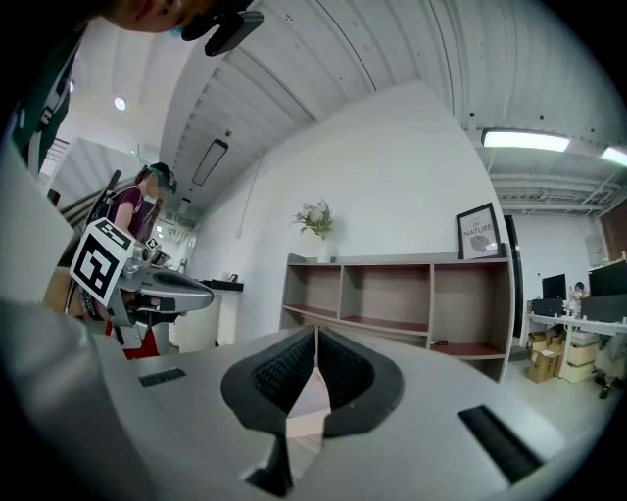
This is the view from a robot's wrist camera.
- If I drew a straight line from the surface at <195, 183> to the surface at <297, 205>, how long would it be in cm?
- 230.7 cm
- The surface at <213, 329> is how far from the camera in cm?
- 96.9 cm
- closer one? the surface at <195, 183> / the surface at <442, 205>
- the surface at <442, 205>
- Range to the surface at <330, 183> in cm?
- 91.8 cm
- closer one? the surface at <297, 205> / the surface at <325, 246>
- the surface at <325, 246>
